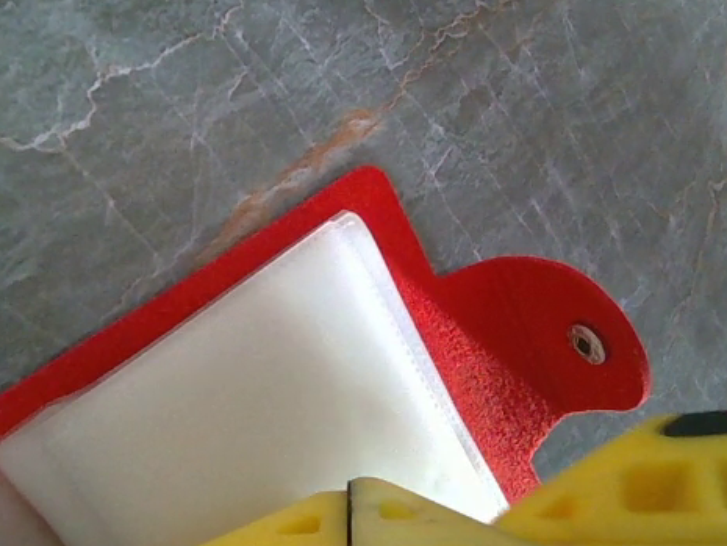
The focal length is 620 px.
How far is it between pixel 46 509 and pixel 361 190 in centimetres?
7.6

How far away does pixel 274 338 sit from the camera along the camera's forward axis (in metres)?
0.100

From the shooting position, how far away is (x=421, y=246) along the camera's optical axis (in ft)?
0.426

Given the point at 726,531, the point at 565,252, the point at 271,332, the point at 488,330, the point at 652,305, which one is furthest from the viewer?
the point at 652,305

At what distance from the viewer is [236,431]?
0.307 feet

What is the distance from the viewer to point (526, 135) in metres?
0.159

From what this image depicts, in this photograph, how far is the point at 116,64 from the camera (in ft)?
0.317

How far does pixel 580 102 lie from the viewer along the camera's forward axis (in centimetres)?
17.6

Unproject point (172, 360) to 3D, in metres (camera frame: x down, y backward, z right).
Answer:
(0.013, -0.091, -0.028)

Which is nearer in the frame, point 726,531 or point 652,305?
point 726,531

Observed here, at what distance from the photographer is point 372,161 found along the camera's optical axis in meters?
0.127

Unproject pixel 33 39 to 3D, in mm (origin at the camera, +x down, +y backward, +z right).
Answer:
(-34, -90, -49)

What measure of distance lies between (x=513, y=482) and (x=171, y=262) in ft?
0.292

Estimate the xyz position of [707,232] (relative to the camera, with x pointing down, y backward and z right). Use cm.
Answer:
(-1.4, -21.6, 12.0)

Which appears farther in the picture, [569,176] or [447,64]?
[569,176]

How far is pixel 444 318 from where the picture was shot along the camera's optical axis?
130mm

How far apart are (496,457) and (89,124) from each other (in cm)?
10.3

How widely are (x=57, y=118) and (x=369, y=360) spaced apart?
0.064 metres

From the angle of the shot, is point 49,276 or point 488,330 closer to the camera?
point 49,276

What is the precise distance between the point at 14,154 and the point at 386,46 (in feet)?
0.257

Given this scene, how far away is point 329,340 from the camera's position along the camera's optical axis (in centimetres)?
10.6

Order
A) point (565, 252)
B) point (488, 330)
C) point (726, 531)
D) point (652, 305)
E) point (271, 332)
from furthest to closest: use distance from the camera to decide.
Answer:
1. point (652, 305)
2. point (565, 252)
3. point (488, 330)
4. point (271, 332)
5. point (726, 531)

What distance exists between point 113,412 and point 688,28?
0.232m
